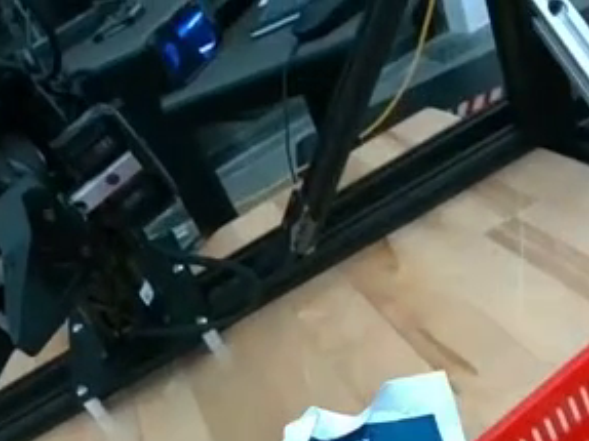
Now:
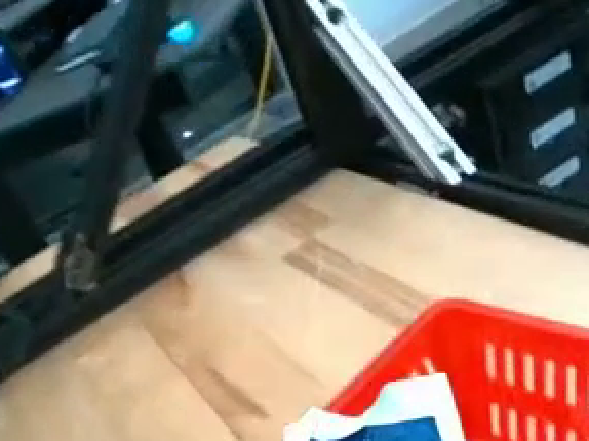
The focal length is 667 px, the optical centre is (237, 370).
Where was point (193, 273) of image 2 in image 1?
[399, 242]
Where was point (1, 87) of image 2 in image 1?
[200, 52]
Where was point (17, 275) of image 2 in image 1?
[227, 233]
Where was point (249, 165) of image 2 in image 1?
[451, 141]
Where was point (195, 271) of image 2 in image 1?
[401, 240]
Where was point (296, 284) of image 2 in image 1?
[500, 258]
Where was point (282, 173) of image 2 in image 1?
[485, 151]
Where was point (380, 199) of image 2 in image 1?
[581, 181]
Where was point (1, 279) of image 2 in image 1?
[212, 236]
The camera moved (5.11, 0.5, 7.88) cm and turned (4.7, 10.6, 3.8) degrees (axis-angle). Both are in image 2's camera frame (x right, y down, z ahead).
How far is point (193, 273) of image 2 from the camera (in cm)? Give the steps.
In image 1: (399, 242)
Lens distortion: small
Corrected for the turn = (399, 242) rotated by (-4.7, -10.6, -3.8) degrees = (265, 295)
Shift in x = 265 − 193 = 72 px
Pixels from centre = 265 − 237 = 28 px
Depth = (focal length × move right − pixels from centre × move ahead) / shift = (667 × 5.11 − 28 × 7.88) / 72 = (3408.37 − 220.64) / 72 = 3187.73 / 72 = 44.3 cm
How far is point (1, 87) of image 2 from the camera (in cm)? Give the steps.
In image 1: (200, 52)
Lens distortion: small
Corrected for the turn = (200, 52) rotated by (-4.7, -10.6, -3.8) degrees = (58, 116)
Shift in x = 58 − 1 = 57 px
Pixels from centre = 58 − 237 = -179 px
Depth = (focal length × move right − pixels from centre × move ahead) / shift = (667 × 5.11 − (-179) × 7.88) / 57 = (3408.37 − (-1410.52)) / 57 = 4818.89 / 57 = 84.5 cm
